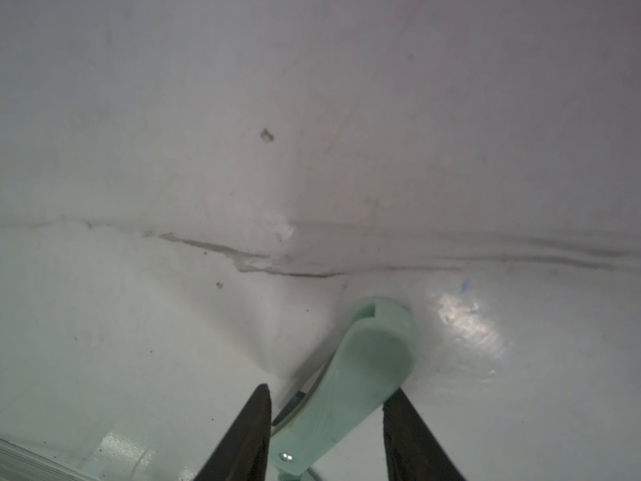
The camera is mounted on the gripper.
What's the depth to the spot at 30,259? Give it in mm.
approx. 95 millimetres
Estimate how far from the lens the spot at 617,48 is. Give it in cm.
approx. 4.6 centimetres
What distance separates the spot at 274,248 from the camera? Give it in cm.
approx. 7.6 centimetres
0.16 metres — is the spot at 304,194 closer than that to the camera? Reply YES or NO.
YES
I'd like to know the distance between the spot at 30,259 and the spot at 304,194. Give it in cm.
approx. 10.7 centimetres
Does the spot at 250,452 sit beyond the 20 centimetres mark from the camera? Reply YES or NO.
NO
